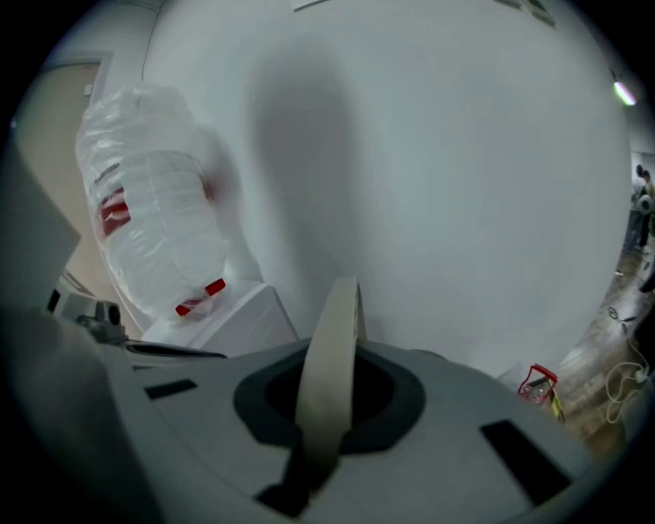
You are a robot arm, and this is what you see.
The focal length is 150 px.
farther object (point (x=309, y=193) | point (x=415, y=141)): point (x=309, y=193)
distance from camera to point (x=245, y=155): 25.0 cm
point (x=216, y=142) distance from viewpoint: 25.0 cm
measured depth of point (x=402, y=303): 29.9 cm
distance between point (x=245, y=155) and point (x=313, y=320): 41.6 cm
